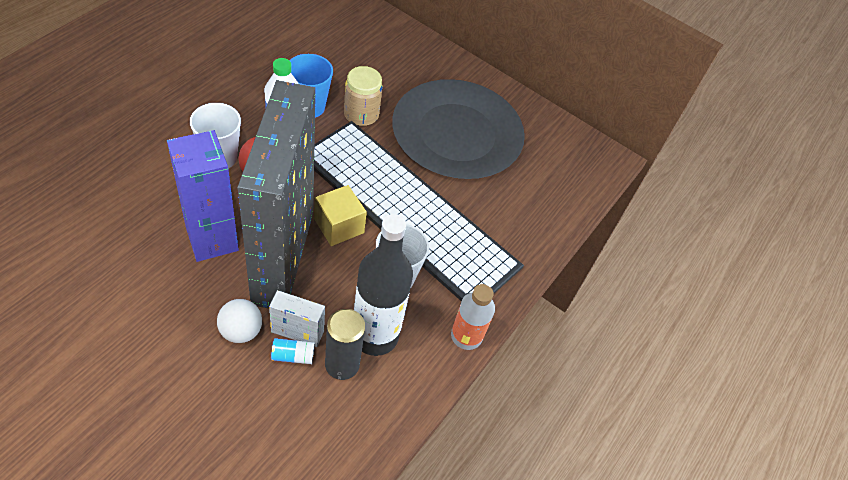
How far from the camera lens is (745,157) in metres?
2.454

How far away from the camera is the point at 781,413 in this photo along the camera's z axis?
76.19 inches

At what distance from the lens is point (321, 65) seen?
1406 mm

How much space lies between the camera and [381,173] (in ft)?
4.457

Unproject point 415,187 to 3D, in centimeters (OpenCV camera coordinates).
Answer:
(-1.5, -9.5, 135.1)

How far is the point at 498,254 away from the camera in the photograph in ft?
4.235

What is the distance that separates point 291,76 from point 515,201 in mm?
459

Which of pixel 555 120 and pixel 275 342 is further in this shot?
pixel 555 120

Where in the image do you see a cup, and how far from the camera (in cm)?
[222, 125], 133.0 cm

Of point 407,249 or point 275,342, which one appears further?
point 407,249

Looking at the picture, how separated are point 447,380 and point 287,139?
445 millimetres

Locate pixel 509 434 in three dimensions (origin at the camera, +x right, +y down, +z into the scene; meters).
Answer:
(0.206, 0.468, 1.805)

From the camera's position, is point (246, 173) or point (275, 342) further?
point (275, 342)

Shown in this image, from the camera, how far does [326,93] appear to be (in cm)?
139.8

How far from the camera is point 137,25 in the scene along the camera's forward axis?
1515 millimetres

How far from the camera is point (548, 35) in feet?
4.835

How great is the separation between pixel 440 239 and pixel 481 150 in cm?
24.0

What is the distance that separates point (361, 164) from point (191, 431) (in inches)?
21.70

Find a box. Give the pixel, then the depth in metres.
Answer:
(278,191), 0.949 metres
